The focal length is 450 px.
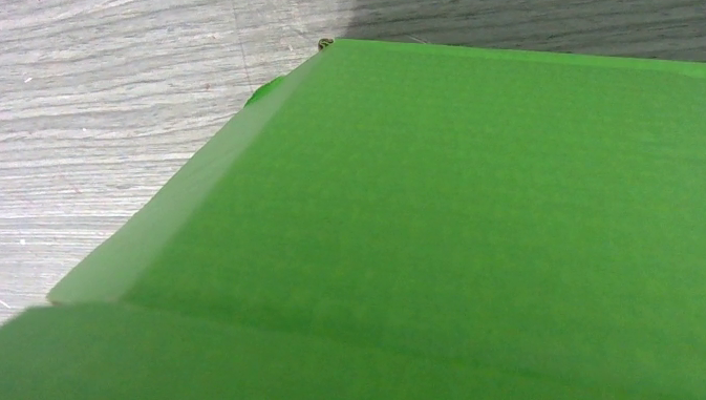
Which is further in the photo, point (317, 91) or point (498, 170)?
point (317, 91)

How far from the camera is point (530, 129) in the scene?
0.066m

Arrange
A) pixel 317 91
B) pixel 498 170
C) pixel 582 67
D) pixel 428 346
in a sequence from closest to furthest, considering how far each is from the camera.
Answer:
1. pixel 428 346
2. pixel 498 170
3. pixel 317 91
4. pixel 582 67

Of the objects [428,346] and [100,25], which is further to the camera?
[100,25]

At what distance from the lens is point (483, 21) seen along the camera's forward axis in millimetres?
111

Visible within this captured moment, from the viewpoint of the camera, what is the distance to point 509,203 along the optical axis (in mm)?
48

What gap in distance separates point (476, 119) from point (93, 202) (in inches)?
6.48

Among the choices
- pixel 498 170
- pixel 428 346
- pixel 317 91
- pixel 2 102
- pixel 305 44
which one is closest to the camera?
pixel 428 346

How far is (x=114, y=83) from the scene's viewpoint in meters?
0.141

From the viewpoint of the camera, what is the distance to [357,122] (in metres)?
0.066

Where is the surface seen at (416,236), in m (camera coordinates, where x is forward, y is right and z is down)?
(0.043, 0.006, 0.003)

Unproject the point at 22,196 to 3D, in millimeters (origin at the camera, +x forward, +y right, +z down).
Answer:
(184, -138, -1)

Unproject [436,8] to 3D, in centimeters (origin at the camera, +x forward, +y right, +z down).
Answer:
(11.1, 2.0, -4.6)

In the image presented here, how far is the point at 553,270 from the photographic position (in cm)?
3.9

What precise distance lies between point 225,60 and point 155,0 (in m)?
0.023

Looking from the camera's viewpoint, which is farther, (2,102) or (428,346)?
(2,102)

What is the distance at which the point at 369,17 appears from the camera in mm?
115

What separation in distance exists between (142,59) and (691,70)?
0.143m

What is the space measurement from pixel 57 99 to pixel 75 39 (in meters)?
0.026

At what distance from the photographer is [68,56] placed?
0.137m

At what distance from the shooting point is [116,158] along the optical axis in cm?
16.1

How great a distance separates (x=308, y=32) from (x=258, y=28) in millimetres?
14

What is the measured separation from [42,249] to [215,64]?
0.468 feet
